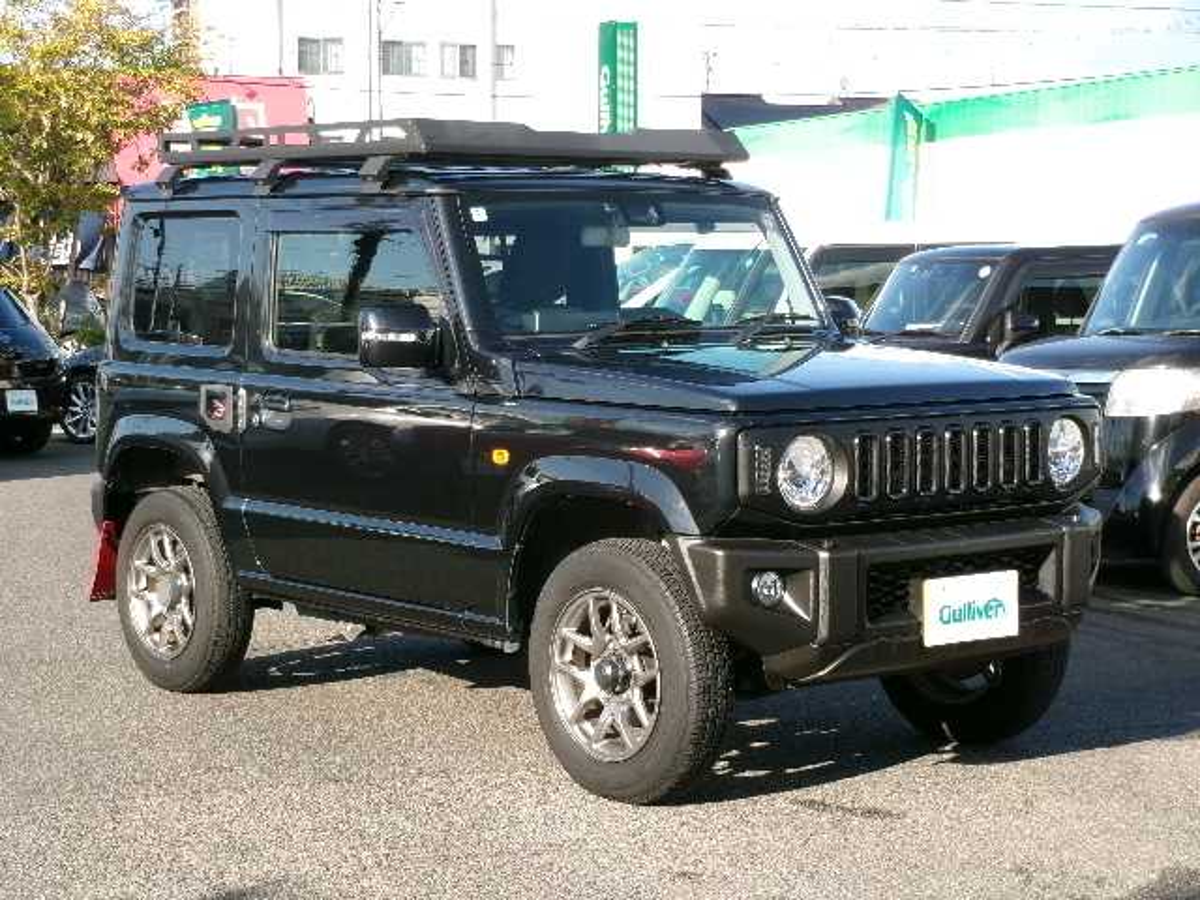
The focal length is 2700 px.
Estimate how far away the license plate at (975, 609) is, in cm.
682.6
